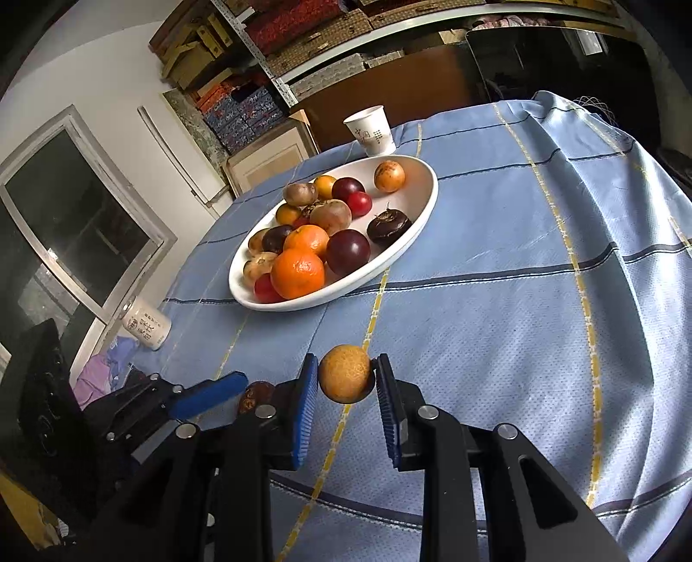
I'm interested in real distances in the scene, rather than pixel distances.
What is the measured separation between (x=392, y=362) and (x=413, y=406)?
8.8cm

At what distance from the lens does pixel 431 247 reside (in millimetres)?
223

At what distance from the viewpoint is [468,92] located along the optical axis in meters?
0.847

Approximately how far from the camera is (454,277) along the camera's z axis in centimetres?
19.0

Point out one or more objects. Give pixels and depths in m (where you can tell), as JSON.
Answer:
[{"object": "white oval plate", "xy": [420, 194]}, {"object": "round tan fruit", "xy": [346, 374], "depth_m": 0.112}, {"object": "paper cup", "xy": [372, 130], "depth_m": 0.387}]

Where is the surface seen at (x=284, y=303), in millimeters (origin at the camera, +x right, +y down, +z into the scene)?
(-48, 17, 204)

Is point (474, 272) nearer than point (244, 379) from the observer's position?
No

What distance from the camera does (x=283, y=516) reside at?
11.9 centimetres

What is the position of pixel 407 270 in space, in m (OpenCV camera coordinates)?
(0.051, -0.009, 0.218)

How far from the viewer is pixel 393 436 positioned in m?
0.071

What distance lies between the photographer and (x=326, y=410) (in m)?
0.167

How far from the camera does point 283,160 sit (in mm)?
1305

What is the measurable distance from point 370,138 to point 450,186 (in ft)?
0.644

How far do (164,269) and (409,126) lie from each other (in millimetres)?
1354

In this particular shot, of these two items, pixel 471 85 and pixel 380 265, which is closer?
pixel 380 265

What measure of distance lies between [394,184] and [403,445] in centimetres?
27.5

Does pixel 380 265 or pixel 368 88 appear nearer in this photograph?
pixel 380 265

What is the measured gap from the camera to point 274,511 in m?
0.123
